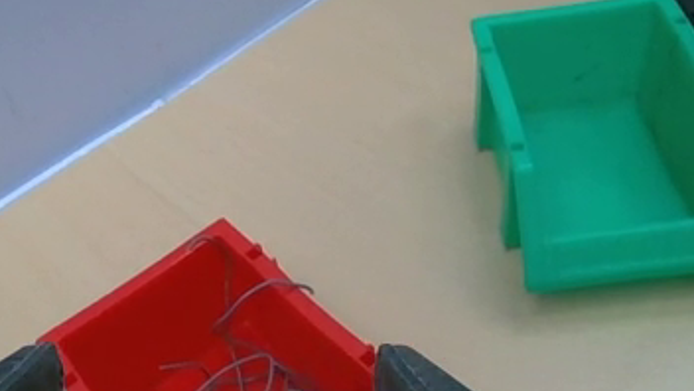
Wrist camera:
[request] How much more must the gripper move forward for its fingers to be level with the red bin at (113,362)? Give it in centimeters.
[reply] about 14.1 centimeters
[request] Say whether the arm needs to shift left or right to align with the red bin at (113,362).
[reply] left
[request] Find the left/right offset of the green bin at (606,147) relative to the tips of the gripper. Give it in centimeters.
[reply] 24.0 centimeters to the right
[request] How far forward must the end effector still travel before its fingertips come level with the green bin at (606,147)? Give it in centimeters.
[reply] about 29.4 centimeters
